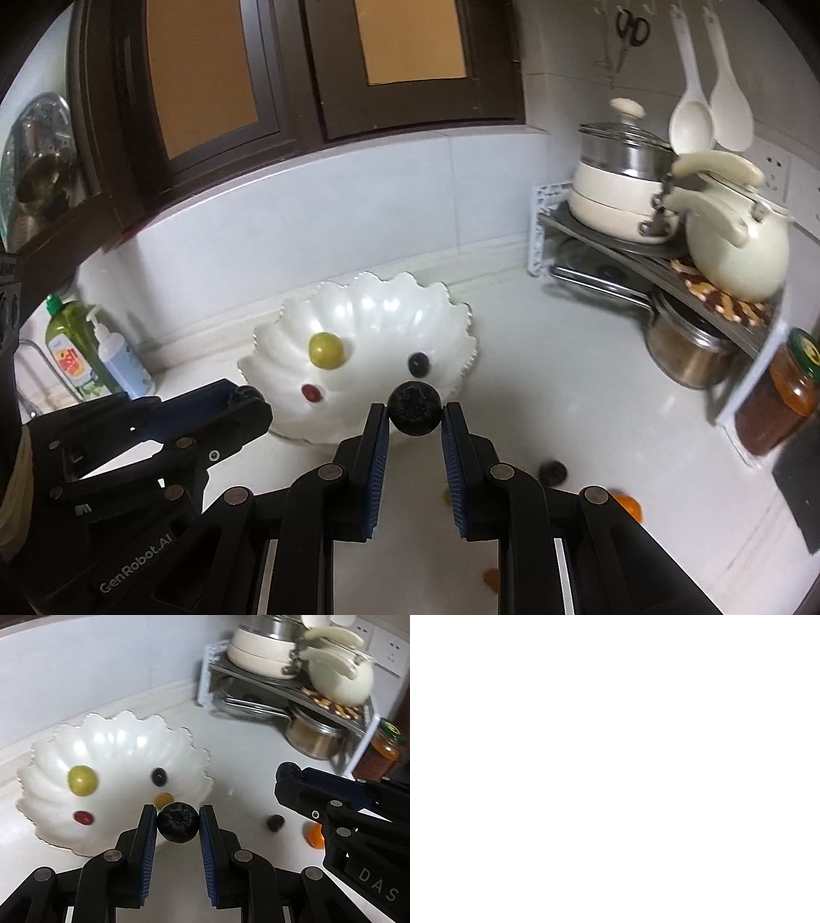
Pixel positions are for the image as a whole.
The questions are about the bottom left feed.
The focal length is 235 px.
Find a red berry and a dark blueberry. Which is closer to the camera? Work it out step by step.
Red berry: at (84, 817), depth ≈ 30.1 cm
Dark blueberry: at (178, 822), depth ≈ 11.6 cm
Comparison: 11.6 < 30.1
Closer to the camera: dark blueberry
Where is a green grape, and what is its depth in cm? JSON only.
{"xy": [81, 780], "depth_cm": 32.1}
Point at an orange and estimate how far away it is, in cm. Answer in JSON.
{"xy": [315, 835], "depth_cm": 29.5}
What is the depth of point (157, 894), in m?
0.249
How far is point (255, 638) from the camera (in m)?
0.427
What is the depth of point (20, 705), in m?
0.327
